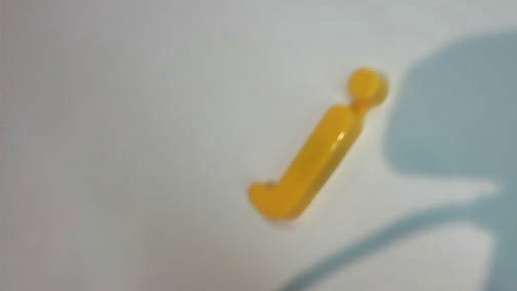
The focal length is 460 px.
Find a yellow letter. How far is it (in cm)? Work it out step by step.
Location: (311, 166)
Edge pixels: (261, 215), (386, 78)
Span in the image = √((386 − 261)² + (215 − 78)²) = 185 px
Real span ≈ 4.1 cm
Distance = focal length × real span / span in the image = 460 × 4.1 / 185 = 10.2 cm
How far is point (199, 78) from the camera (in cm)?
12.2
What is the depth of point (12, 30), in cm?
16.6
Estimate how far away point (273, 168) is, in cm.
11.0
